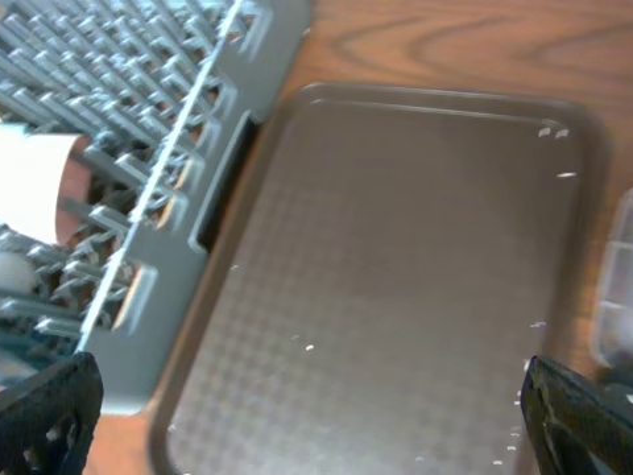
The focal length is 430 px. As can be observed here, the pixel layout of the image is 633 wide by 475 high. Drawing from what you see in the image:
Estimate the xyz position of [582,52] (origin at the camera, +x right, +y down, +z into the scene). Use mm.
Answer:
(231, -161, 374)

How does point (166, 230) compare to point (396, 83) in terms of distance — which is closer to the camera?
point (166, 230)

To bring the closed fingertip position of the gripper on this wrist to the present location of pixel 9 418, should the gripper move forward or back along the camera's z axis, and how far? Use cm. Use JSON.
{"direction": "back", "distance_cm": 2.8}

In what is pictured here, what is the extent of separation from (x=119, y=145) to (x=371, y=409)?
411mm

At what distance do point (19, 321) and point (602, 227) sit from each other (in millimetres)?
569

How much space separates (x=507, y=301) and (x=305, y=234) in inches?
7.07

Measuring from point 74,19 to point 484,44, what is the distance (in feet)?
1.750

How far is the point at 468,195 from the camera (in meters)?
0.363

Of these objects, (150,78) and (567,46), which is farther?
(150,78)

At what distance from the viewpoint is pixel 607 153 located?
336 mm

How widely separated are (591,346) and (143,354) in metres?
0.356

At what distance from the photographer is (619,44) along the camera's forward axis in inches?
14.41

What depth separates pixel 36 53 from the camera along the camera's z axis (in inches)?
22.99

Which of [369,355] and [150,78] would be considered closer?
[369,355]

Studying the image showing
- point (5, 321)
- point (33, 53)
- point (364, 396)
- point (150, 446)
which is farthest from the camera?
point (33, 53)

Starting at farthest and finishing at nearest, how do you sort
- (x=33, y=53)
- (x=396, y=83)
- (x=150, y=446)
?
(x=33, y=53) > (x=396, y=83) > (x=150, y=446)

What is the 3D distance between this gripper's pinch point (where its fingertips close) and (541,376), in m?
0.050

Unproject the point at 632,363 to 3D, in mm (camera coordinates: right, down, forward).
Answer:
(210, 84, 288)

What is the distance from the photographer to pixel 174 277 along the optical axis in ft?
1.296

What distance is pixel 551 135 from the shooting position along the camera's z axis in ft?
1.169

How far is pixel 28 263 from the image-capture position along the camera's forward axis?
0.477 m

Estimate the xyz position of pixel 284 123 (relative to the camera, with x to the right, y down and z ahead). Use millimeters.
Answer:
(-34, -121, 453)

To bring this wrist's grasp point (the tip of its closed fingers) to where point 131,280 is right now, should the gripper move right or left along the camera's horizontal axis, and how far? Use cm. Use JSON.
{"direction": "left", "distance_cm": 15.7}

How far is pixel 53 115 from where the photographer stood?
49.9cm

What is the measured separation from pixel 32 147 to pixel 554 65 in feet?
1.596

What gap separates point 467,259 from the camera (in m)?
0.347

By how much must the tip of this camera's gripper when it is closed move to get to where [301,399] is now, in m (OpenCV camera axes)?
(-0.010, 0.099, 0.258)
